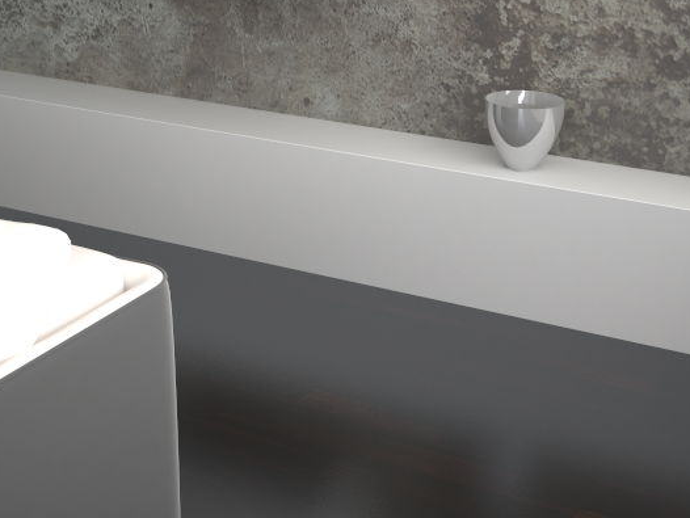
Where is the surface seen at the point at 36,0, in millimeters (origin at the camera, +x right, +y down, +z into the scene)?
(-1054, -887, 3983)

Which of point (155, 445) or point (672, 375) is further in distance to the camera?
point (672, 375)

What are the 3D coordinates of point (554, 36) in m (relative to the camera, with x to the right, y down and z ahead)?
(0.58, -0.62, 3.13)

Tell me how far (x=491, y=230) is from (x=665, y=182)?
483mm

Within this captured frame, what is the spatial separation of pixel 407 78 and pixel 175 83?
85 cm

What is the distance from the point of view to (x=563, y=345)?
9.80 ft

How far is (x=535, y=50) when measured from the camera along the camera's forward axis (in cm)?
317

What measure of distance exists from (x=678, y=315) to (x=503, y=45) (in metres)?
0.90

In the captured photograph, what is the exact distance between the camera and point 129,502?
1675mm

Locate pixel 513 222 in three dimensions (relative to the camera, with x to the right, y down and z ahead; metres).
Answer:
(0.45, -0.10, 3.06)

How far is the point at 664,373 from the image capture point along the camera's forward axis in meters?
2.85

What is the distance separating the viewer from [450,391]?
2.76 metres

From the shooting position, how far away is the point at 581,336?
3.04 metres

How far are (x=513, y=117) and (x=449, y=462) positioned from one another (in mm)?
975

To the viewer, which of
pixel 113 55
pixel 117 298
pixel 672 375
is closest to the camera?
pixel 117 298

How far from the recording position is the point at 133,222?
371 centimetres

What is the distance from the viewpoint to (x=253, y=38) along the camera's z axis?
3.61 meters

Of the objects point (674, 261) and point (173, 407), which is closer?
point (173, 407)

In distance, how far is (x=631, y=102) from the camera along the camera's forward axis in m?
3.08

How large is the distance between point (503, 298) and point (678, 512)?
0.97m

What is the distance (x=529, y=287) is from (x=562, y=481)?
0.80 m

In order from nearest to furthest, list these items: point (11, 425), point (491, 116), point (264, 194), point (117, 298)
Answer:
point (11, 425), point (117, 298), point (491, 116), point (264, 194)

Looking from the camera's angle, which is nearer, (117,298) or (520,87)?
(117,298)
